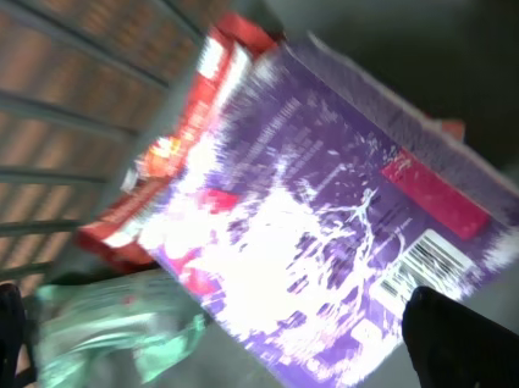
### Does the barcode at pixel (x=431, y=265) appear on the left or right relative to the tool tip?
right

### remaining fingertip advance to the barcode at pixel (x=431, y=265)?
0.04m

